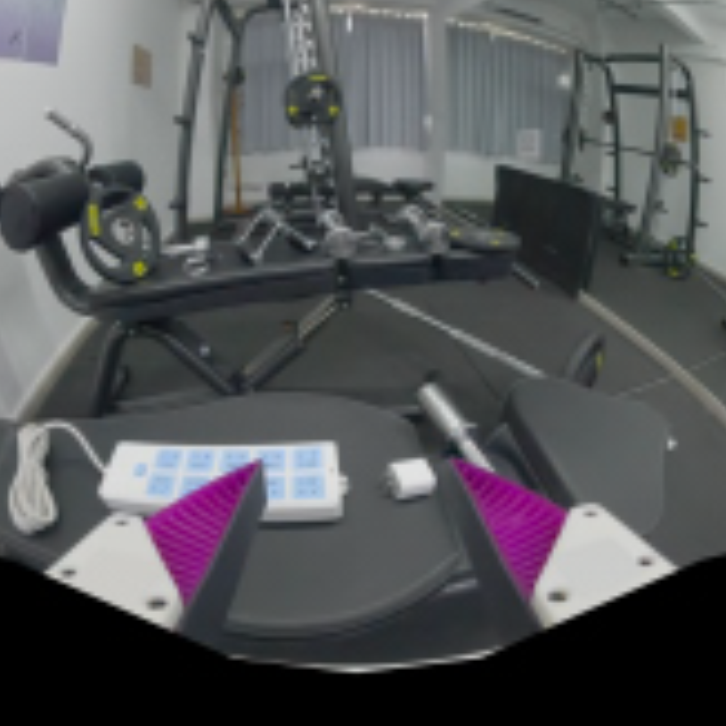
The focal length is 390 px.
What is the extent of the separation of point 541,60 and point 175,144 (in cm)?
479.7

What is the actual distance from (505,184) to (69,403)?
3280 millimetres

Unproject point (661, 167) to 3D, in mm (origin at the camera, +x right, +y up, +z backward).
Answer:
(2677, 1622, -2317)

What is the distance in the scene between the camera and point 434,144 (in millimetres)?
4119

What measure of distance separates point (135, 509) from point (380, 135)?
15.492 ft

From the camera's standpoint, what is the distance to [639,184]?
3.627 m

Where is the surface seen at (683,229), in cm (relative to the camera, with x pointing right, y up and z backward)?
(368.0, 137.0, -306.2)

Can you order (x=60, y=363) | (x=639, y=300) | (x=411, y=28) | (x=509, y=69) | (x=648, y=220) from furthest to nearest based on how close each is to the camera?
(x=509, y=69), (x=411, y=28), (x=648, y=220), (x=639, y=300), (x=60, y=363)

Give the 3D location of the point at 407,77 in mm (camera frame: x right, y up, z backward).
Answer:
(550, 3337, -3687)

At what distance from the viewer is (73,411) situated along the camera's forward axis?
1.245 metres

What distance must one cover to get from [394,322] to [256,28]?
394.8 centimetres

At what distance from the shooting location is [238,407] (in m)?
0.553

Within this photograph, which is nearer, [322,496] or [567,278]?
[322,496]

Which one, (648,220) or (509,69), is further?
(509,69)

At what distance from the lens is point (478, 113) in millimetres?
4058

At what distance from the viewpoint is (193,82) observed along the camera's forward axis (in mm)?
1570

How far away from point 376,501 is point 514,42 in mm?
5641

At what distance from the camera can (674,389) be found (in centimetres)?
140.6

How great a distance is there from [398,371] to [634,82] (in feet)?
16.307

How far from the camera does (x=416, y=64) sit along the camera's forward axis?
3590mm

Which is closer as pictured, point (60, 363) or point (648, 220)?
point (60, 363)

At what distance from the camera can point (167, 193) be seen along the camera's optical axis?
2.990 m

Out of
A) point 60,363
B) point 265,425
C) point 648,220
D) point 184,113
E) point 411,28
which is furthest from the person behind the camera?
point 411,28
